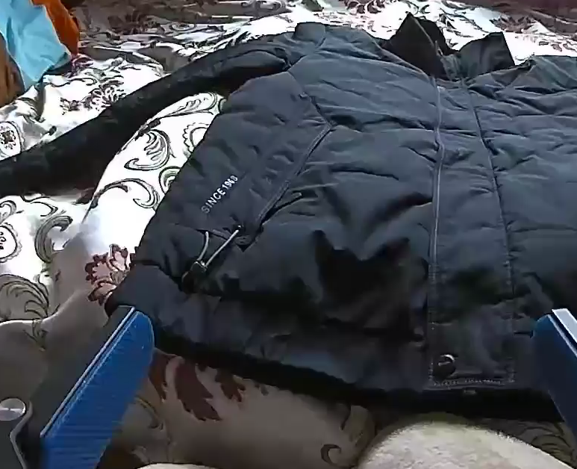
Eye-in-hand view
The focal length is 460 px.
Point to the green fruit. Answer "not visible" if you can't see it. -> not visible
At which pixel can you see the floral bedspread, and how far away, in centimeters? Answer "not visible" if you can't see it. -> (0,251), 43.7 cm
